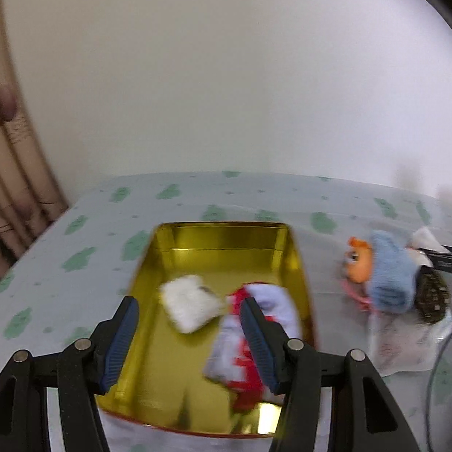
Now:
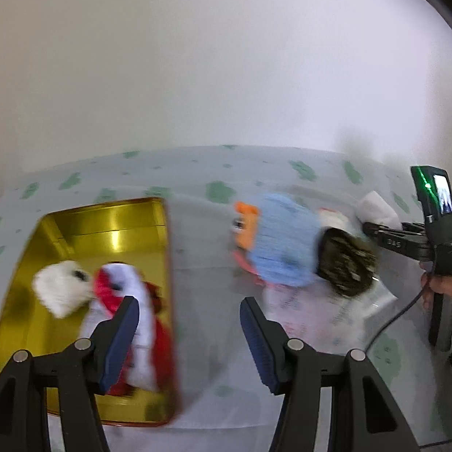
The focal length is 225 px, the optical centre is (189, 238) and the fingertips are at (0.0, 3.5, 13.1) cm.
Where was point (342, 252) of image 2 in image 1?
[431, 287]
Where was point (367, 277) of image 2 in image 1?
[443, 308]
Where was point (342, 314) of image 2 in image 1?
[424, 338]
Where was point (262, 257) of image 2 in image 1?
[378, 287]
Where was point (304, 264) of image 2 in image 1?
[407, 295]
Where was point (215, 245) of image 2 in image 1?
[325, 272]
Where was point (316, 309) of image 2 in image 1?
[406, 333]
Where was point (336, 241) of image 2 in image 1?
[428, 278]
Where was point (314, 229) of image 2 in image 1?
[414, 266]
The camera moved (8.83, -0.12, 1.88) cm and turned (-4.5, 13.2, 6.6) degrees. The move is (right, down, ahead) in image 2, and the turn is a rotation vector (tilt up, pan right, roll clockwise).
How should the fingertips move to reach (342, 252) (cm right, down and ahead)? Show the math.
Same point in image 1: (431, 287)
Lens distortion: too large to triangulate
Depth ≈ 15.8 cm
Right of the camera ≈ 13.0 cm
Down from the camera ≈ 1.2 cm
Offset = (right, down, depth) - fingertips = (13.0, 1.2, 15.8) - (0.0, 3.5, 13.1) = (13.0, -2.3, 2.7) cm
Between the fingers? no
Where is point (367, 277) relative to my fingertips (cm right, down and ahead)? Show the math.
Same point in image 1: (443, 308)
Lens distortion: too large to triangulate
Depth ≈ 15.5 cm
Right of the camera ≈ 16.3 cm
Down from the camera ≈ 3.5 cm
Offset = (right, down, depth) - fingertips = (16.3, 3.5, 15.5) - (0.0, 3.5, 13.1) = (16.3, 0.0, 2.4) cm
Between the fingers? no
